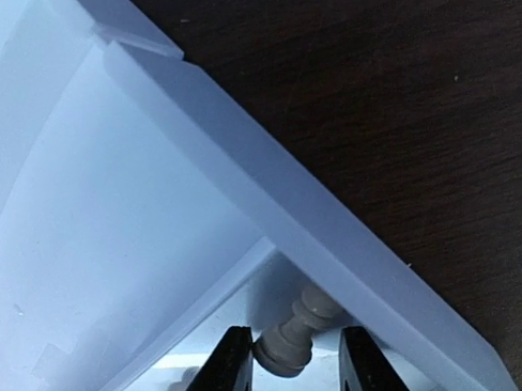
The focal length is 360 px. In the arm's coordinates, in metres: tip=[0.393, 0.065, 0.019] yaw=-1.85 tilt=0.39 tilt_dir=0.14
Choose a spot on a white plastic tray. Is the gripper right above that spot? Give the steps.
White plastic tray: at (117, 197)
Spot straight below the gripper: (295, 345)
Error right in the picture ~ -0.056 m
Error up in the picture ~ 0.041 m
Picture right, in the arm's axes = (cos(yaw), sin(yaw)) = (cos(-1.85), sin(-1.85)) = (-0.276, -0.961)
Picture up, in the arm's axes = (-sin(yaw), cos(yaw)) = (0.961, -0.276)
Move = error right * picture right + error up * picture up = -0.056 * (-0.276, -0.961) + 0.041 * (0.961, -0.276) = (0.055, 0.042) m
New position = tip + move = (0.393, 0.065) + (0.055, 0.042) = (0.448, 0.107) m
Distance to move = sqrt(0.055**2 + 0.042**2) = 0.069 m
Lined up (within 0.02 m)? 0.069 >= 0.02, so no
